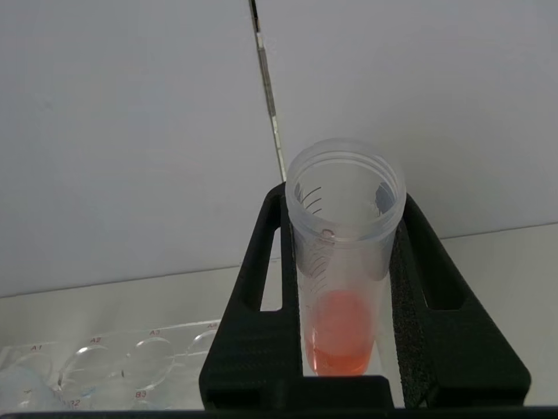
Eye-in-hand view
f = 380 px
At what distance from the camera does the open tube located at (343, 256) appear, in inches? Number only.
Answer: 4.1
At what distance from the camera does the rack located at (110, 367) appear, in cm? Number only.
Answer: 26.1
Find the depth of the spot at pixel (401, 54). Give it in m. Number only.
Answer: 0.229
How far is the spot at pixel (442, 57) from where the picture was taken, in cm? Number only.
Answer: 23.0
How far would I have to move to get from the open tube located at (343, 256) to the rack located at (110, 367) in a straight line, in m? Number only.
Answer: 0.224
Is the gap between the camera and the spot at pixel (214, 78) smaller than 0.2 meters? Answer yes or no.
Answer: no
